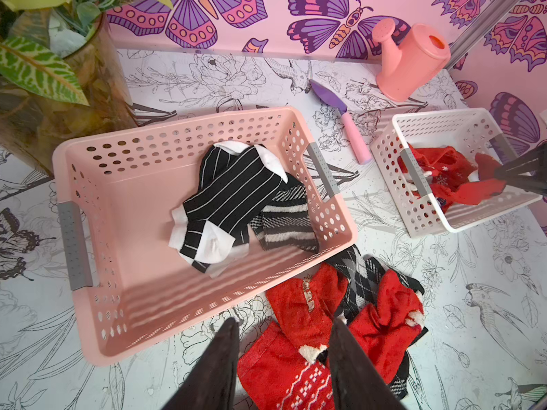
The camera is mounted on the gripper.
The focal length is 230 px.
### Where does the pink basket @ x=127, y=175 sit, left or right, with respect to the gripper? Tell me briefly.
The answer is left.

### Where does the red sock @ x=304, y=302 sit, left or right, with respect to the gripper? Tell me briefly.
The answer is right.

### Where does the pink handle @ x=359, y=147 sit, left or right, with respect to the gripper? Tell me briefly.
The answer is right.

### How far in front of the end effector tip, along its axis, is the red sock @ x=304, y=302? Tell me briefly.
Approximately 0.134 meters.

